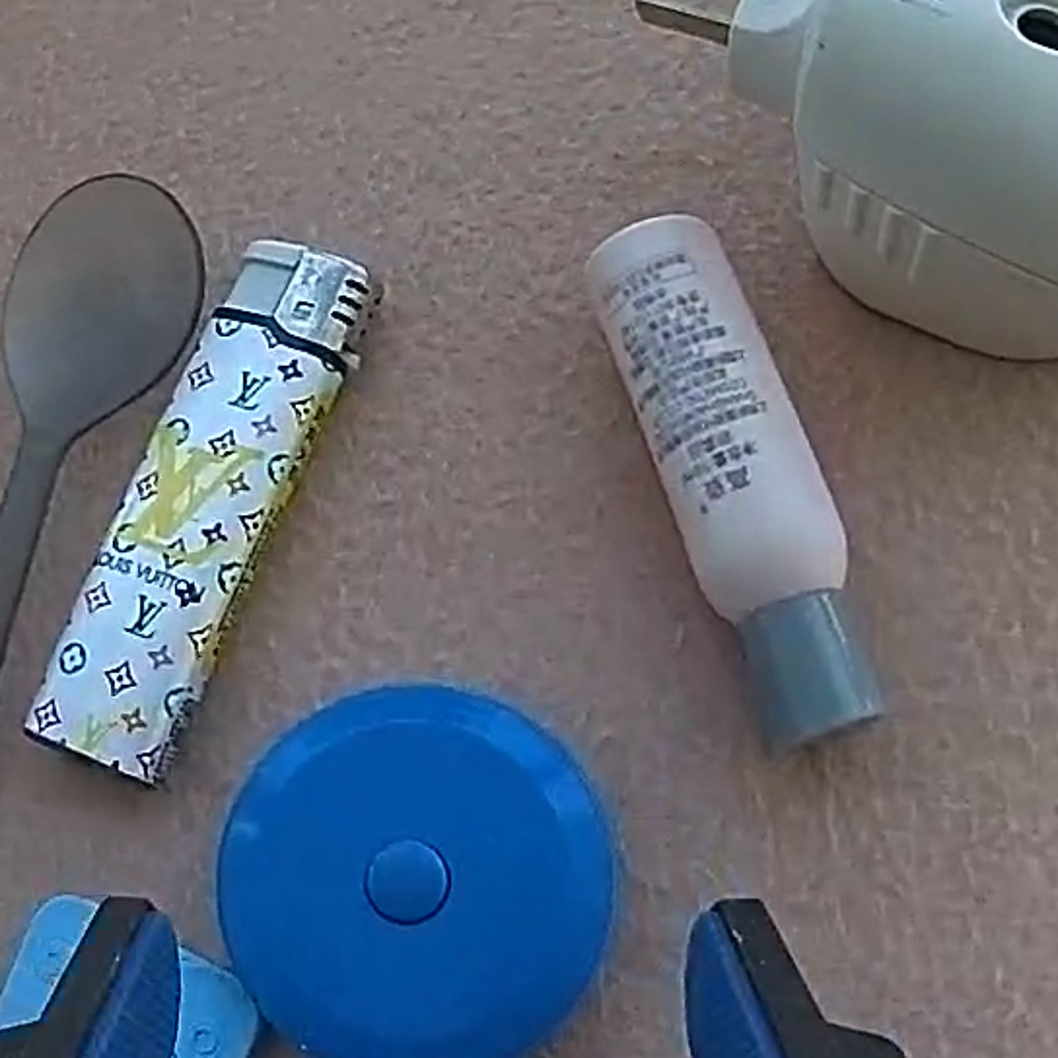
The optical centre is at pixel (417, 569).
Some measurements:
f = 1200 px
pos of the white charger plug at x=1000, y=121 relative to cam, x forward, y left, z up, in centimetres (12.2, -6.8, 5.8)
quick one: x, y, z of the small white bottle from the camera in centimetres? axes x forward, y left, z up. (14.0, -4.0, 1.0)
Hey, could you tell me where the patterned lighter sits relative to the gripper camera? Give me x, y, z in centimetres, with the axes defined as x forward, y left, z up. (15.9, 3.9, -0.5)
